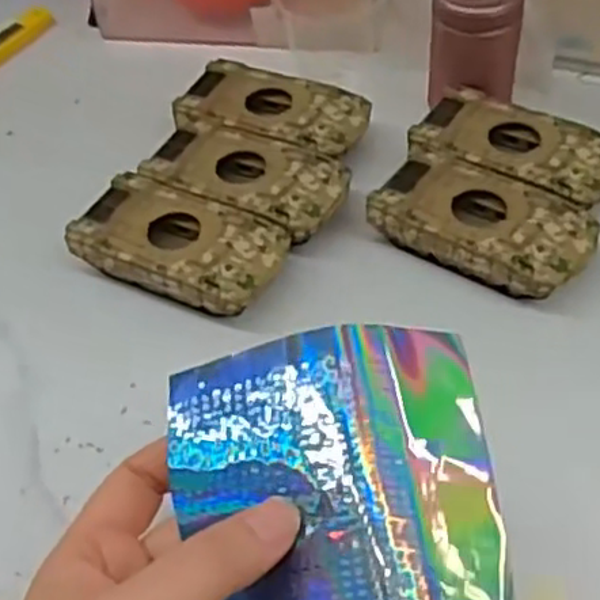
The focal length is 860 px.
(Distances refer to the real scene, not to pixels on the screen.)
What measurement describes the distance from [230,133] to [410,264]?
0.117 metres

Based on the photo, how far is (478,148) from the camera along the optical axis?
0.416 meters

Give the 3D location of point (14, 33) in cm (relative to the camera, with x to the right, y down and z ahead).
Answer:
(-17.7, -16.4, 54.4)

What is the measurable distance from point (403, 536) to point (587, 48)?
33.1cm

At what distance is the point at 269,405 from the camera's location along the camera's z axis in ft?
0.860

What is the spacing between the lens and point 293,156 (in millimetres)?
420

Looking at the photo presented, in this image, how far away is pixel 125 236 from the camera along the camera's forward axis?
0.390 metres

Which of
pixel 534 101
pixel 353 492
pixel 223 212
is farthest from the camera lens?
pixel 534 101

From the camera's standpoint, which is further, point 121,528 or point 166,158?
point 166,158

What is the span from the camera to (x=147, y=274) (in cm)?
37.9

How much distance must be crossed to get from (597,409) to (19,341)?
24.9cm

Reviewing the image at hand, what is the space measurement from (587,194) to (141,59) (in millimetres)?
278

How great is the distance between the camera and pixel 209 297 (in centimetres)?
36.7

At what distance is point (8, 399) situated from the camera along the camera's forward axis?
0.361 m

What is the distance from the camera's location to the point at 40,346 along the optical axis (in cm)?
38.0

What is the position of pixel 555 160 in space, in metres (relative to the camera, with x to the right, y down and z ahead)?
(0.119, -0.064, 0.406)

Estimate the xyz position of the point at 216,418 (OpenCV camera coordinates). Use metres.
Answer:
(-0.026, 0.038, 0.268)

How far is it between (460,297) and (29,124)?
0.903ft

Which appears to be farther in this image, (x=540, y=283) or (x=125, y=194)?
(x=125, y=194)

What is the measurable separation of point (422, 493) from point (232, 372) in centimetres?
7.2

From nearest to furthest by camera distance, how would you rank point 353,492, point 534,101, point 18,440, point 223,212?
point 353,492, point 18,440, point 223,212, point 534,101

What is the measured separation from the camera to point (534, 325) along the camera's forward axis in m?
0.368

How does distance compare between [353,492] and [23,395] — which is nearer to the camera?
[353,492]
